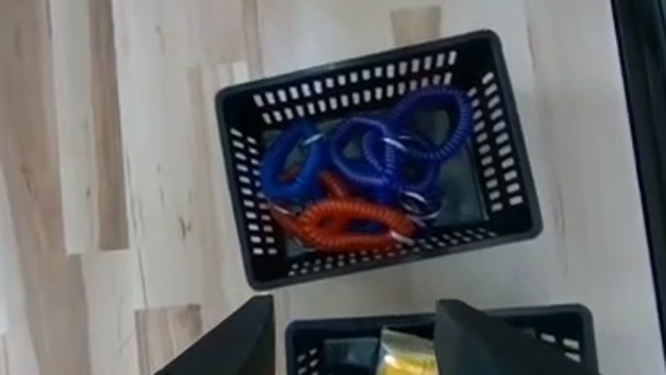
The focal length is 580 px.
**Question:** Need the farther of the spot at pixel x=167, y=36 and the spot at pixel x=447, y=324 from the camera.
**Answer:** spot at pixel x=167, y=36

**Question:** Find the depth of the spot at pixel x=388, y=121. Answer in m.
**Answer:** 0.343

**Question:** please estimate depth for the spot at pixel x=174, y=99
Answer in m.
**Answer:** 0.377

**Question:** how far is the spot at pixel x=480, y=301 from the spot at pixel x=640, y=62 in real life
Answer in m.
**Answer:** 0.174

**Question:** What's the z-distance of the spot at pixel x=480, y=301 from the camera? Answer in m.
**Answer:** 0.348

**Question:** What depth does the camera see the spot at pixel x=254, y=107 at? Answer in m.
**Answer:** 0.335

